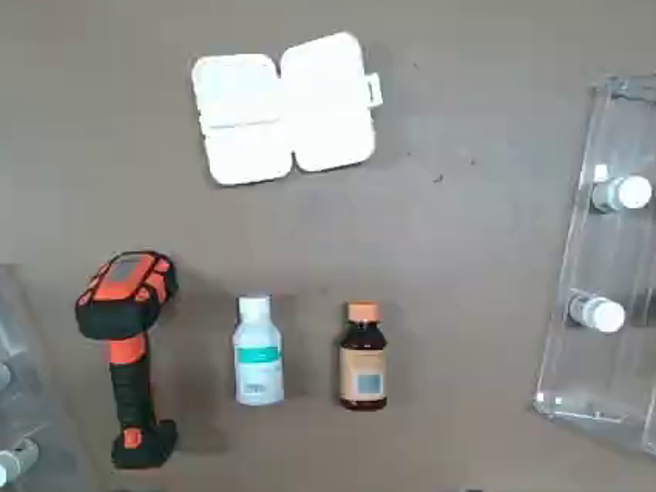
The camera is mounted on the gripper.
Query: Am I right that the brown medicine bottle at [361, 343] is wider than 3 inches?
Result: nope
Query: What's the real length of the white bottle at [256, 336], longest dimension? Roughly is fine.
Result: about 4 inches
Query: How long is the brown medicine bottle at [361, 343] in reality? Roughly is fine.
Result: about 4 inches
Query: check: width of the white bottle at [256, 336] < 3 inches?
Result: yep
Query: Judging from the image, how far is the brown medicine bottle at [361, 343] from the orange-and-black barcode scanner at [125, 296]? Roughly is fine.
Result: about 8 inches
